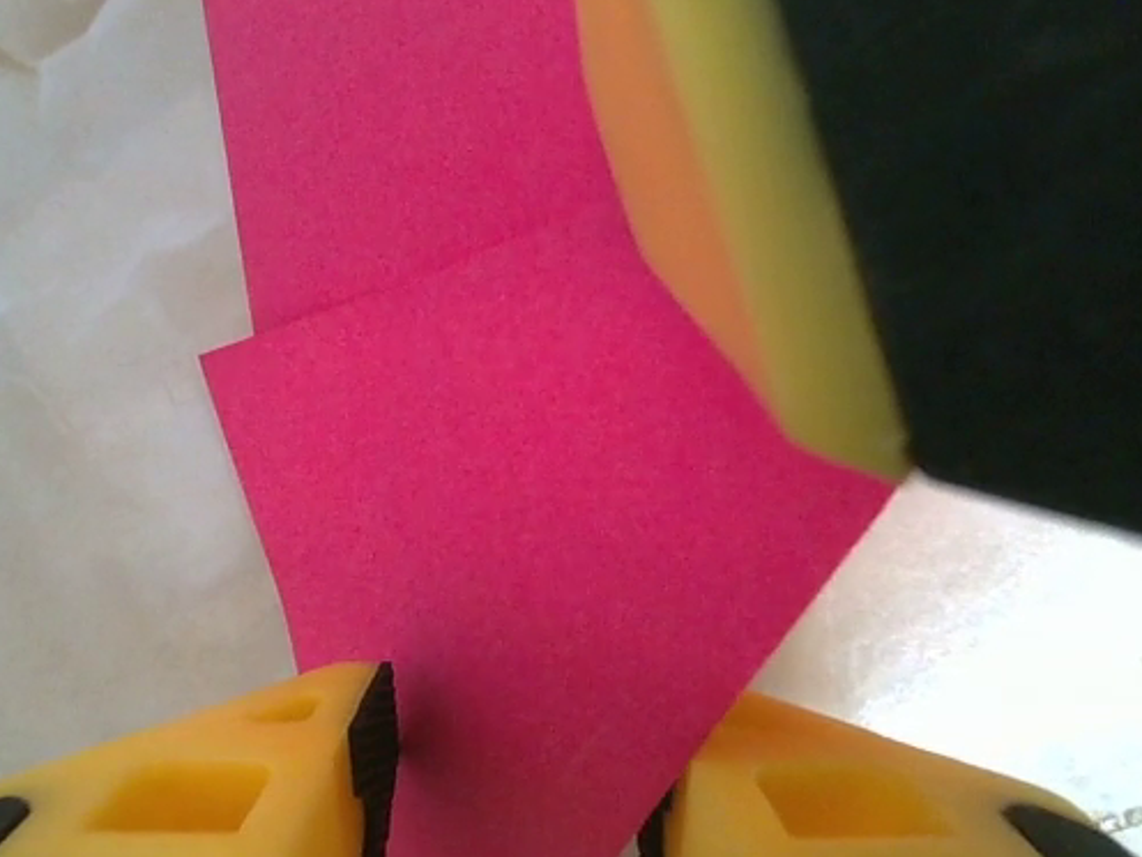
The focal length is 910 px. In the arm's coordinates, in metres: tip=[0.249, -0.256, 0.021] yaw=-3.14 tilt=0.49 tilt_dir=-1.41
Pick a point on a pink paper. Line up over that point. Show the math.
Pink paper: at (519, 494)
Where the gripper would land: (515, 711)
Error right in the image ~ 0.000 m
Error up in the image ~ 0.023 m
Image right, in the arm's axes = (cos(yaw), sin(yaw)) = (cos(-3.14), sin(-3.14)) = (-1.000, -0.002)
Image up, in the arm's axes = (-sin(yaw), cos(yaw)) = (0.002, -1.000)
Move = error right * image right + error up * image up = 0.000 * (-1.000, -0.002) + 0.023 * (0.002, -1.000) = (0.000, -0.023) m
Target = tip + move = (0.249, -0.256) + (0.000, -0.023) = (0.249, -0.279) m
Distance to move = sqrt(0.000**2 + (-0.023)**2) = 0.023 m
Already lined up (within 0.02 m)? 0.023 >= 0.02, so no
